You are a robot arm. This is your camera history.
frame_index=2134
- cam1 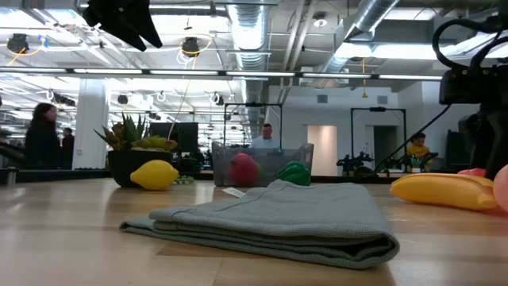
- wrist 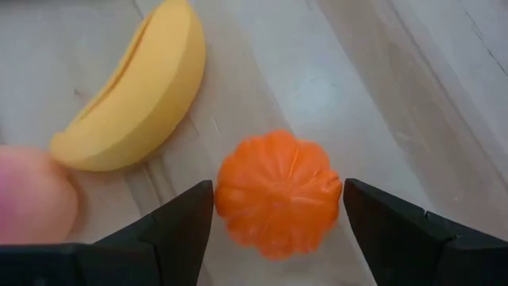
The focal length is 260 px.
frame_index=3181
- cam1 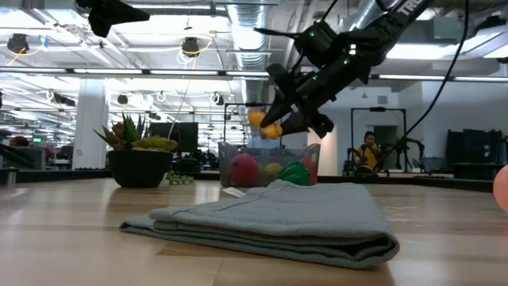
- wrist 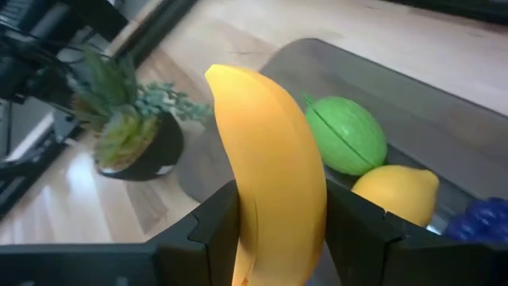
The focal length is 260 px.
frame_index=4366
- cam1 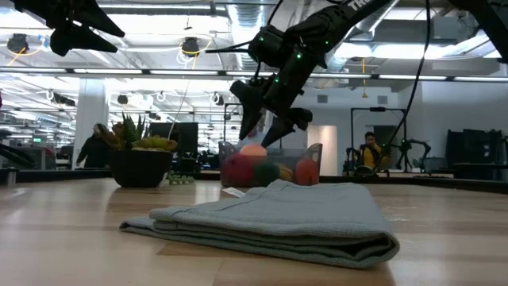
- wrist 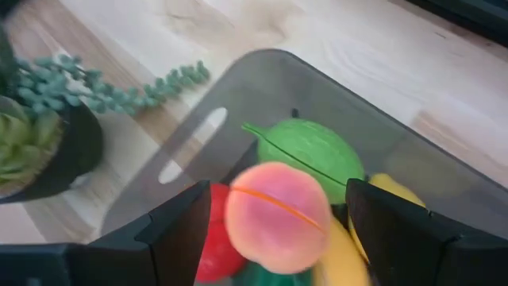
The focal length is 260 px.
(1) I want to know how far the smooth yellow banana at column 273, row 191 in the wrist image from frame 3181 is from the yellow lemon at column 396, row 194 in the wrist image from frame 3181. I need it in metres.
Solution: 0.103 metres.
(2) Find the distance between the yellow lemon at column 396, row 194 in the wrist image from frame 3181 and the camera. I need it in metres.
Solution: 0.150 metres.
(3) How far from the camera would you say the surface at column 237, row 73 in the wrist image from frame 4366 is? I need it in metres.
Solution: 0.228 metres.
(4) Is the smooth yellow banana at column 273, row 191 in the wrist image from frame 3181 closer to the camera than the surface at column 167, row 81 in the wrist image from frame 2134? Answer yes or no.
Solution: Yes.
